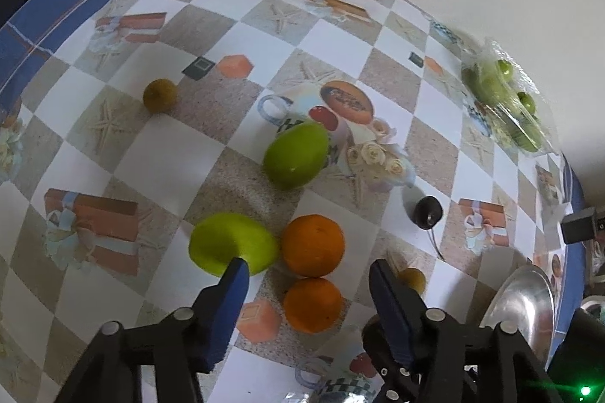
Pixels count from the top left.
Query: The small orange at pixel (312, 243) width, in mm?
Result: Around 39 mm
